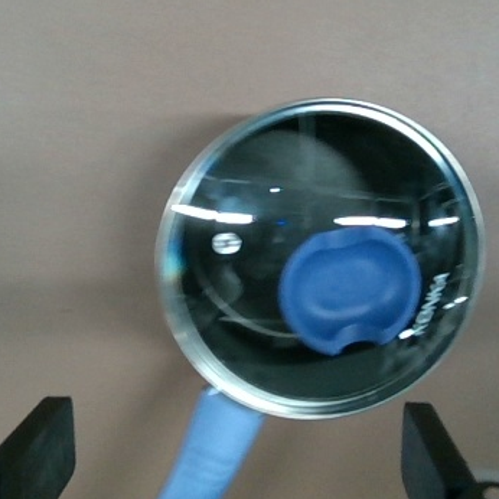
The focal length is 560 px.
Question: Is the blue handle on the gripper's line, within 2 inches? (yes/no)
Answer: no

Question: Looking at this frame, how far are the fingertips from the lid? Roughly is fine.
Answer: 6 inches

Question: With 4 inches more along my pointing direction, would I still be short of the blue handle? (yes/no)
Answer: yes

